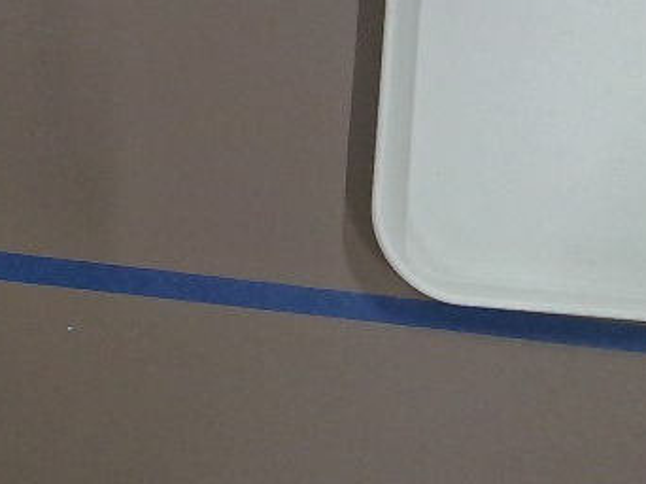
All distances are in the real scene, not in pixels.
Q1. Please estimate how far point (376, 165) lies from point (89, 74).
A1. It's about 11.0 centimeters.

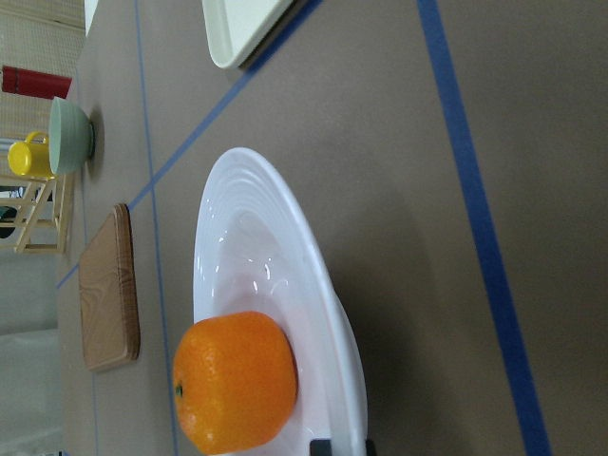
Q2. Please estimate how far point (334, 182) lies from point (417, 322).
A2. It's about 9.3 centimeters.

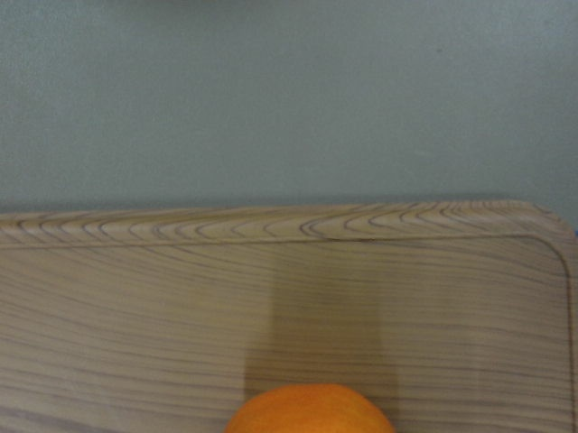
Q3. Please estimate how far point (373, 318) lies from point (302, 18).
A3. It's about 13.2 centimeters.

